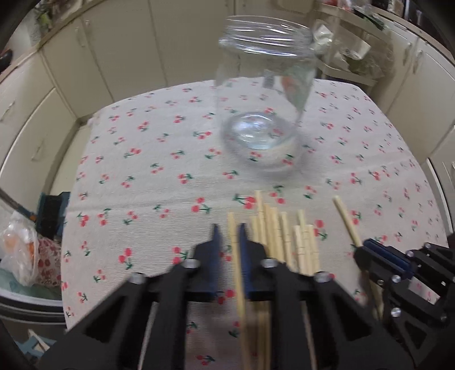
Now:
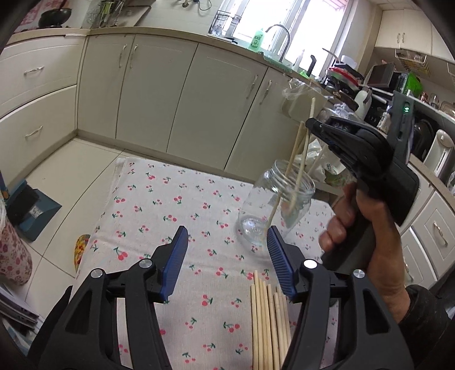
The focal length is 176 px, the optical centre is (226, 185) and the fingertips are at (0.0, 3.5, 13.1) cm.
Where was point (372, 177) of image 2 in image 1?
out of view
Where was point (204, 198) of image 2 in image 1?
[177, 112]
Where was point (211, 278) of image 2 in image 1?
[184, 219]
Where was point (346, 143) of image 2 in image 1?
out of view
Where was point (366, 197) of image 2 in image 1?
out of view
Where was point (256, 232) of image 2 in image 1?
[257, 131]
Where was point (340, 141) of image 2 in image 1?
out of view
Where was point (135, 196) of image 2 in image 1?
[98, 147]
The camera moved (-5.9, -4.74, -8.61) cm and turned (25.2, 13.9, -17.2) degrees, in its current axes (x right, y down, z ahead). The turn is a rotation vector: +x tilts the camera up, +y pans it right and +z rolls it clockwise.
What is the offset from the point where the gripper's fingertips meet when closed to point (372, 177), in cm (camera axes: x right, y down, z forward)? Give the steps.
Match in image 1: out of view, so can't triangulate
Estimated depth ≈ 11.8 cm
Right of the camera ≈ 13.2 cm
Down from the camera ≈ -0.7 cm
Offset = (right, down, depth) − fingertips = (13.2, -0.7, 11.8) − (0.0, 3.5, 13.1) = (13.2, -4.2, -1.3) cm
Between the fingers? no
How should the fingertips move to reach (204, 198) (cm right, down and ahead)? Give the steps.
Match in image 1: (177, 112)
Lens distortion: small
Without the rotation = (177, 112) rotated by (-25.2, -13.9, 17.2) degrees = (147, 173)
Parallax in x = 147 − 204 = -57 px
Pixels from centre = 147 − 226 = -79 px
Depth = (focal length × move right − pixels from centre × move ahead) ÷ parallax = (176 × (-5.9) − (-79) × (-8.61)) ÷ (-57) = (-1038.4 − 680.19) ÷ (-57) = -1718.59 ÷ (-57) = 30.2 cm
Right of the camera = (x − centre x) × depth ÷ focal length = (204 − 226) × 30.2 ÷ 176 = -3.8 cm
Down from the camera = (y − centre y) × depth ÷ focal length = (198 − 185) × 30.2 ÷ 176 = 2.2 cm
Offset = (right, down, depth) − fingertips = (-3.8, 2.2, 30.2) − (0.0, 3.5, 13.1) = (-3.8, -1.3, 17.1) cm
Between the fingers? no
